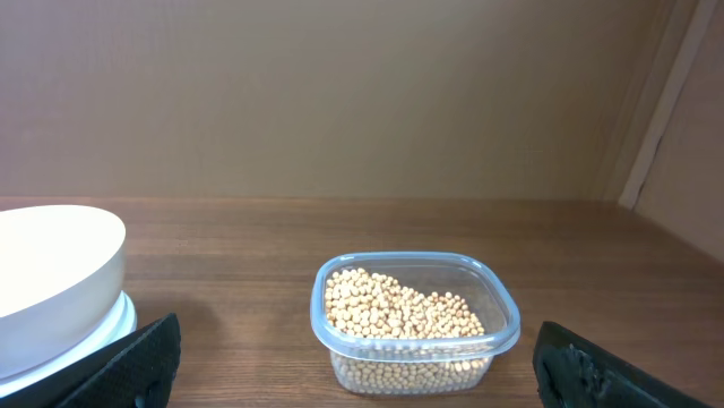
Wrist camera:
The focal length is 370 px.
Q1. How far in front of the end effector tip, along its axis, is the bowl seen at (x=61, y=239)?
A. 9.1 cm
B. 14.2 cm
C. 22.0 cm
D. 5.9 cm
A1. C.

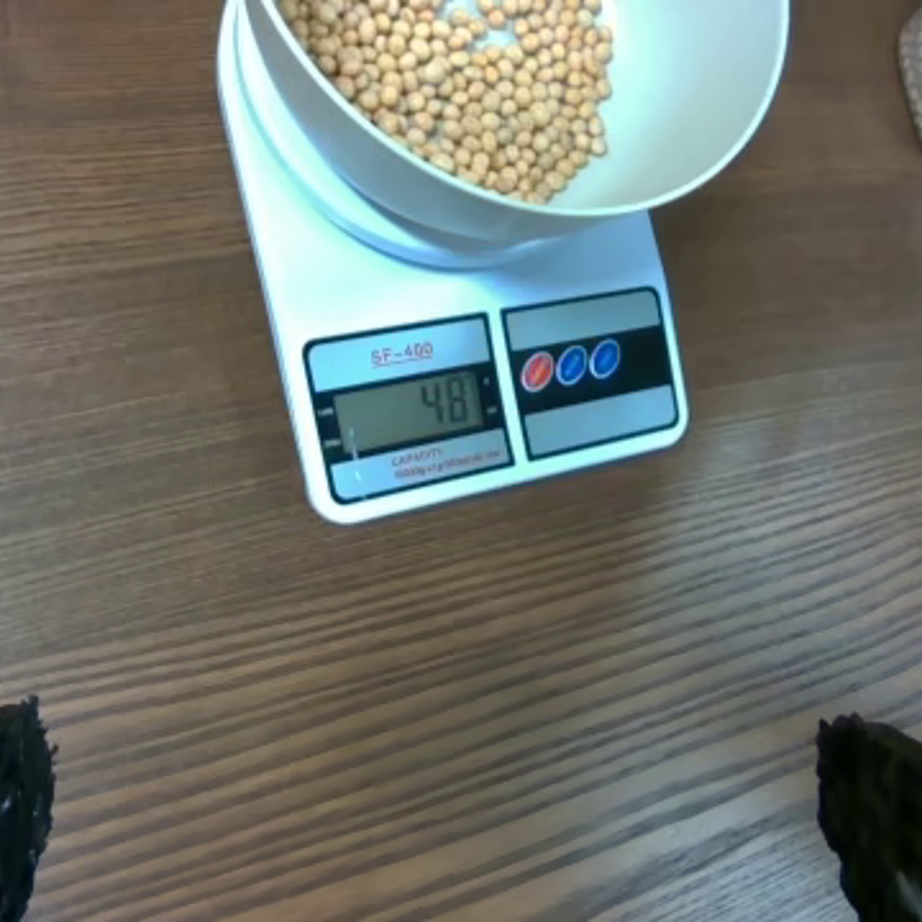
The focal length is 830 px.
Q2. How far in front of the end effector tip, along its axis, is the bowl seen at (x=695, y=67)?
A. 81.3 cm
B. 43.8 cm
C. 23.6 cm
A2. C.

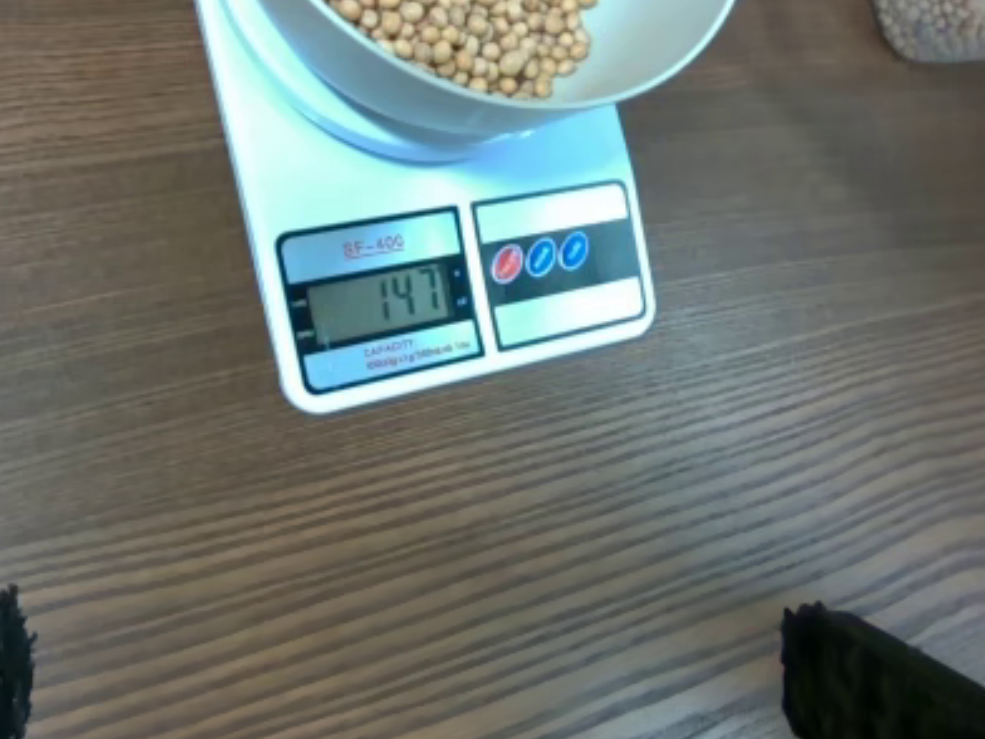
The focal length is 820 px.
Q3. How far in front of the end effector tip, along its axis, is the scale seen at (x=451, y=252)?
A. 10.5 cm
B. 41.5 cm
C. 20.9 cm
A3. C.

